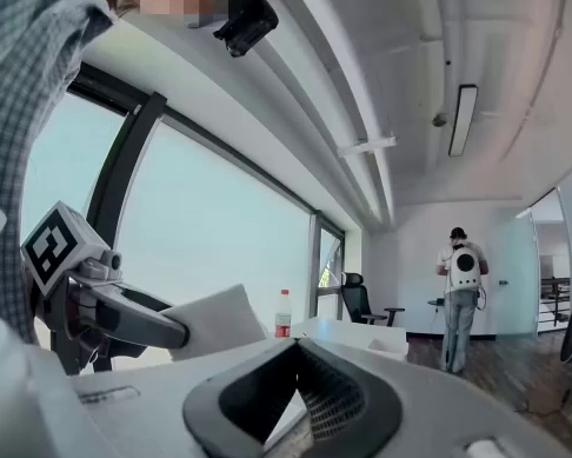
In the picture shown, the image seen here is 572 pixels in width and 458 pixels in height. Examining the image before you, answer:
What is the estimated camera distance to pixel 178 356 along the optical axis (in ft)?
0.445

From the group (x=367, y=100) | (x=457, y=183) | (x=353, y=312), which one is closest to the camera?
(x=367, y=100)

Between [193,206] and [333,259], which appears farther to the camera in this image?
[333,259]

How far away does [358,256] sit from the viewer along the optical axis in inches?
94.64

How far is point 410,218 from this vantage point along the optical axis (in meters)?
2.902

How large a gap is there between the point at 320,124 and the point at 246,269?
1.117 meters

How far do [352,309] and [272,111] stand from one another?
1.902 metres

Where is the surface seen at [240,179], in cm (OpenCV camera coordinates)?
(-30.9, -33.9, 119.1)

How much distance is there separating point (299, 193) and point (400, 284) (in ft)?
8.559

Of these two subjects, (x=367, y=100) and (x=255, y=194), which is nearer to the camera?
(x=367, y=100)

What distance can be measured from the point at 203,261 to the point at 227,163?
0.633m

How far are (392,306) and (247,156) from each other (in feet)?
10.761

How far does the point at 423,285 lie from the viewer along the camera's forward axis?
2503mm

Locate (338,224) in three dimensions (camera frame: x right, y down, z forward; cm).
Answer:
(69.1, -6.8, 229.2)

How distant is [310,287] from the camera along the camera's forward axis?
5.691 feet

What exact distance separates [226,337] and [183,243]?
834 mm

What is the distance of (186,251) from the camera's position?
2.826 ft

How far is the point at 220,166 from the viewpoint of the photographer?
1059mm

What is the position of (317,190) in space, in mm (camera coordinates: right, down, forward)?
(259, -328, 1467)

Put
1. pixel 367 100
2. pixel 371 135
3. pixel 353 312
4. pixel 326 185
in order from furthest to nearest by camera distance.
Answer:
pixel 353 312
pixel 326 185
pixel 371 135
pixel 367 100

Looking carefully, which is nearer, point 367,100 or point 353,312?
point 367,100

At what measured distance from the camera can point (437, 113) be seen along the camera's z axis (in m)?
1.673

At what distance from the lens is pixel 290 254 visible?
158.9cm
